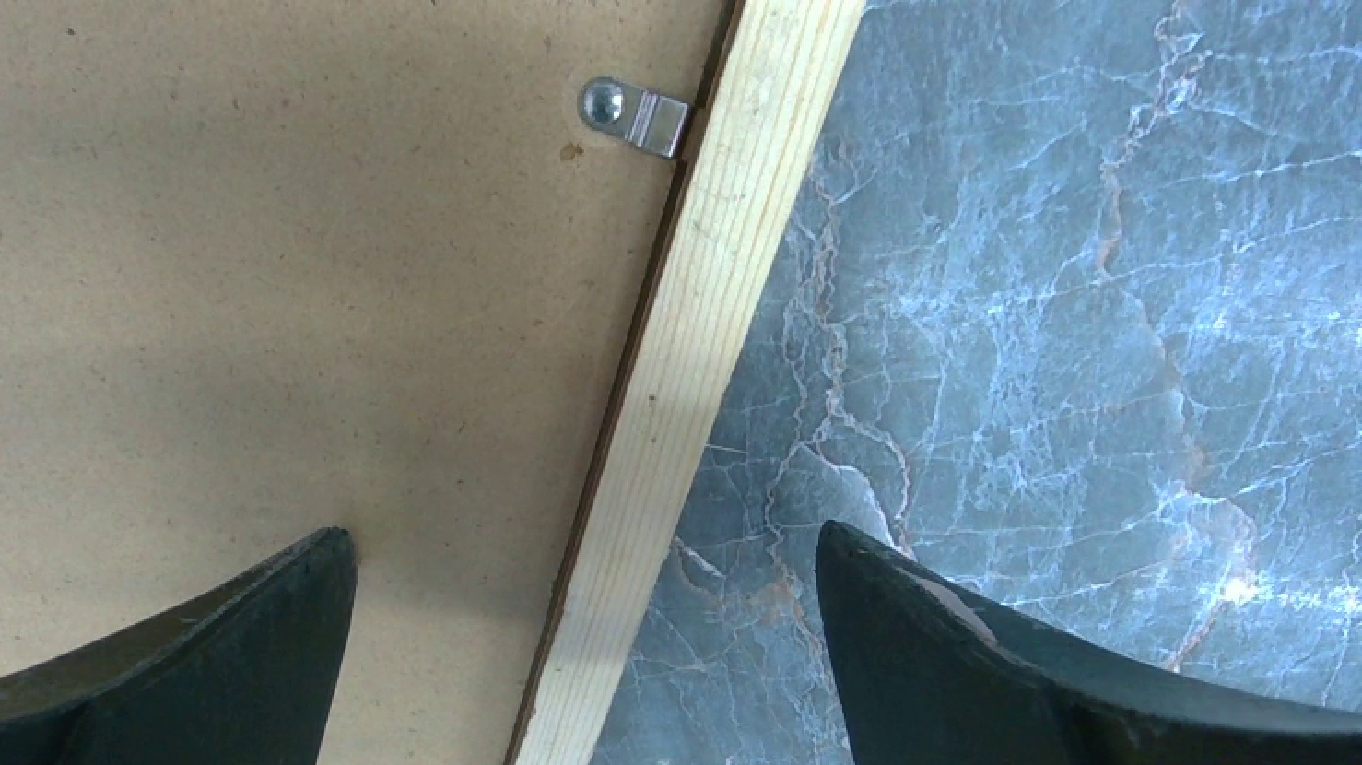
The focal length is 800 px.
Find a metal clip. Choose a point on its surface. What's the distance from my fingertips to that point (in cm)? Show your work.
Where the fingertips would meet: at (582, 544), depth ≈ 14.9 cm
Metal clip: at (627, 111), depth ≈ 11.5 cm
Forward = object depth - fingertip depth = 11.5 - 14.9 = -3.4 cm
Right of the fingertips ≈ 0.7 cm
Down from the fingertips ≈ -6.7 cm
Total distance = sqrt(forward^2 + right^2 + down^2) = sqrt((-3.4)^2 + 0.7^2 + (-6.7)^2) = 7.5 cm
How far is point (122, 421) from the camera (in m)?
0.14
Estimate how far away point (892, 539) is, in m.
0.16
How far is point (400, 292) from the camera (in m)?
0.13
